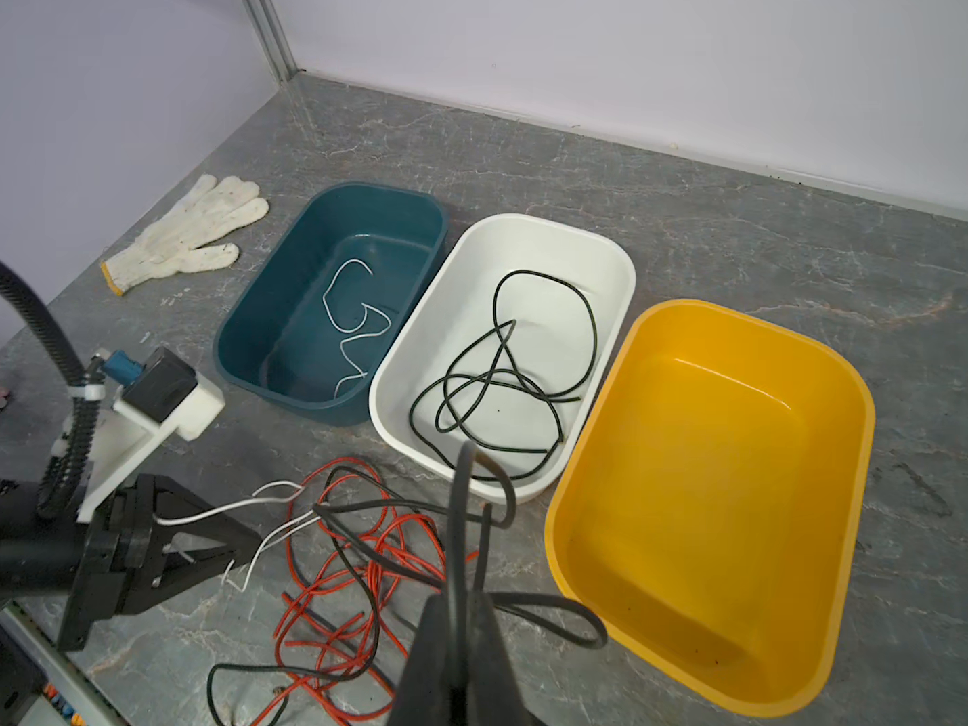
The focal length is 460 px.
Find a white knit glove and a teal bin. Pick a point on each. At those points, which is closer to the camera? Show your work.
White knit glove: pixel (218, 208), depth ≈ 60.2 cm
Teal bin: pixel (281, 346), depth ≈ 47.5 cm
Compare the depths: 47.5 < 60.2
Closer to the camera: teal bin
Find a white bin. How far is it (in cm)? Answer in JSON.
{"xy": [502, 244], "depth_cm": 45.9}
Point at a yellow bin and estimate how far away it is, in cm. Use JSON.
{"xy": [705, 506], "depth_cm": 34.8}
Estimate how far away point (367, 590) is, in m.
0.333
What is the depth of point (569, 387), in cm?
41.0
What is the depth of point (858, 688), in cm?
28.7
